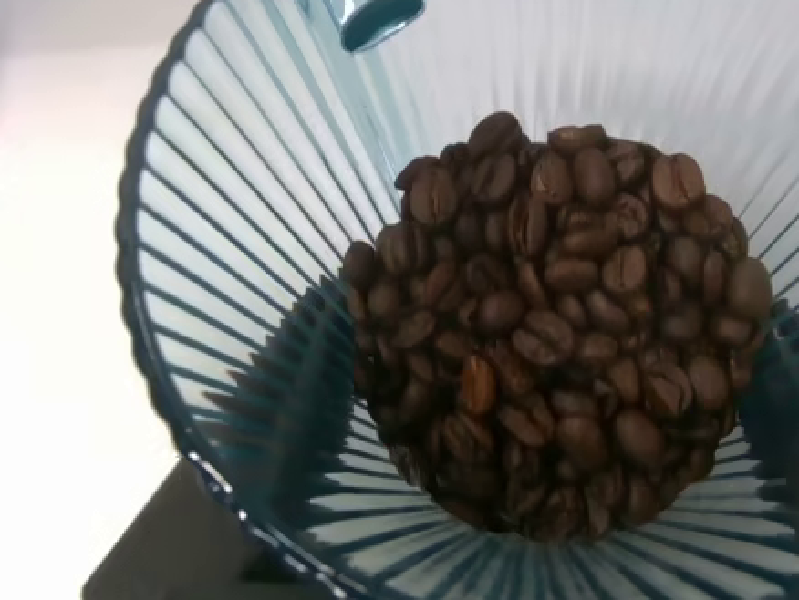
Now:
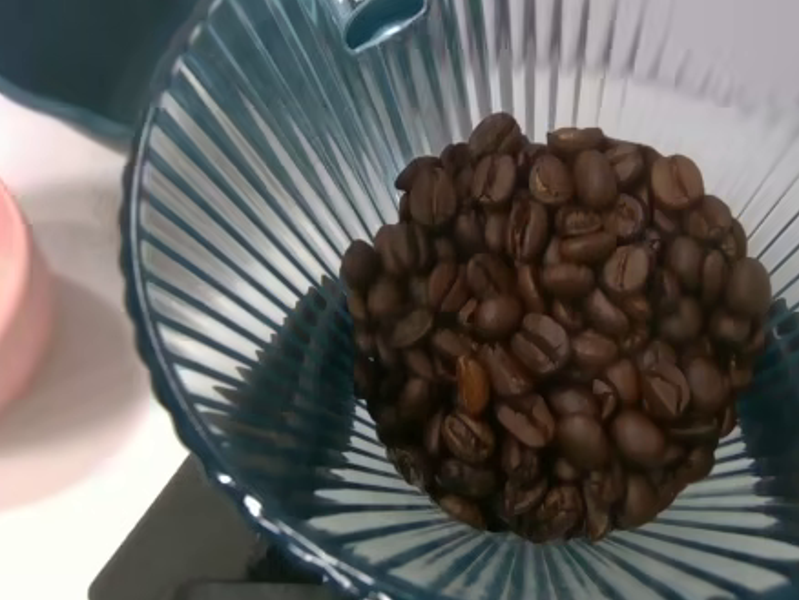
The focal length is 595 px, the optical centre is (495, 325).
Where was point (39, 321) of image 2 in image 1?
out of view
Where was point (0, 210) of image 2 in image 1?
out of view
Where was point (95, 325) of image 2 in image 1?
out of view
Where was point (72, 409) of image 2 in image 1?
out of view
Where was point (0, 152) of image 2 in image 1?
out of view
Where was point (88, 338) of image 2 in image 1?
out of view
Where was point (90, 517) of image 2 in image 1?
out of view
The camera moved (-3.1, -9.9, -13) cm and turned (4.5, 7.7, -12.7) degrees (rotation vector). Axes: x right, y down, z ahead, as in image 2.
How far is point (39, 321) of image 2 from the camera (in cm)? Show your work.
In image 1: out of view, so can't triangulate
Depth by eye ≈ 26.2 cm
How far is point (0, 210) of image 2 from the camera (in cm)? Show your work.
In image 1: out of view, so can't triangulate
Depth by eye ≈ 26.0 cm
